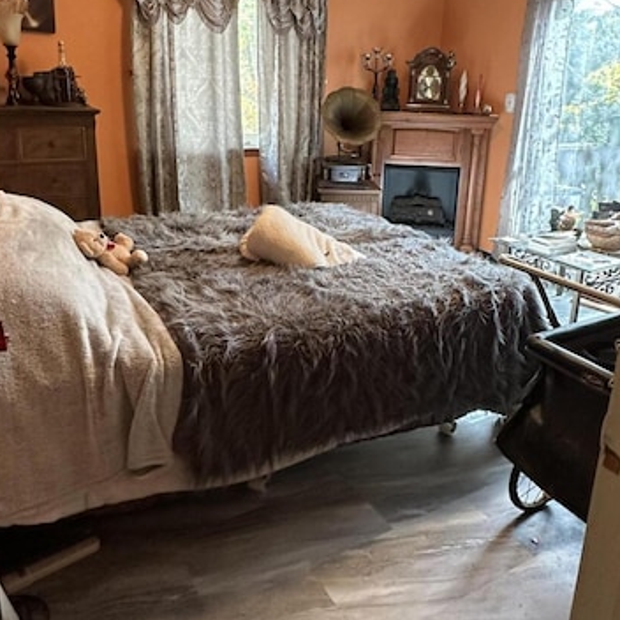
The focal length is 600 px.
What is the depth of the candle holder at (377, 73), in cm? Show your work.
Endpoints: (373, 49), (387, 101)
Physical size: about 42.2 cm
Size in the image = sqrt((387 - 373)^2 + (101 - 49)^2) = 54 px
Depth = focal length * physical size / size in the image = 600 * 42.2 / 54 = 468.9 cm
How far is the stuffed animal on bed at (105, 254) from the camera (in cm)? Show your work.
Endpoints: (72, 231), (143, 266)
Physical size: about 29.7 cm
Size in the image = sqrt((143 - 72)^2 + (266 - 231)^2) = 79 px
Depth = focal length * physical size / size in the image = 600 * 29.7 / 79 = 225.6 cm
